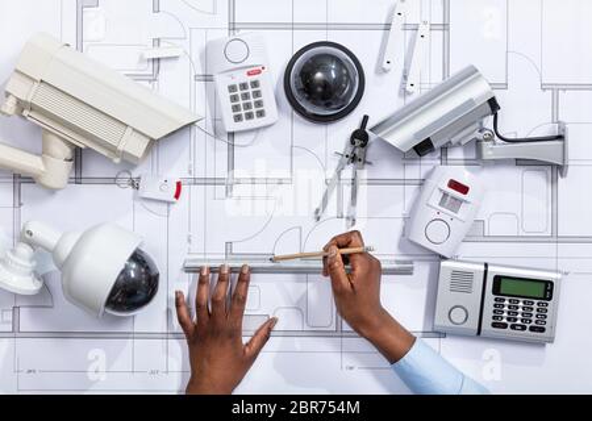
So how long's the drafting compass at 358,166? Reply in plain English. At full length, the drafting compass at 358,166 measures close to 15.8cm.
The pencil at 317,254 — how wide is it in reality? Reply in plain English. For the pencil at 317,254, the width is 0.7cm.
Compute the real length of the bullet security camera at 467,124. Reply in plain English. In real life, the bullet security camera at 467,124 is about 25.9cm long.
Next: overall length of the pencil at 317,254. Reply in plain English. The longest visible dimension of the pencil at 317,254 is 13.7cm.
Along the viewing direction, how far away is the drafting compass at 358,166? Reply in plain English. The range from the camera to the drafting compass at 358,166 is 115.0cm.
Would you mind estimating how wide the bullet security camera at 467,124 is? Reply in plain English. The breadth of the bullet security camera at 467,124 is about 9.8cm.
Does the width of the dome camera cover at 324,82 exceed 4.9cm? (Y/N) Y
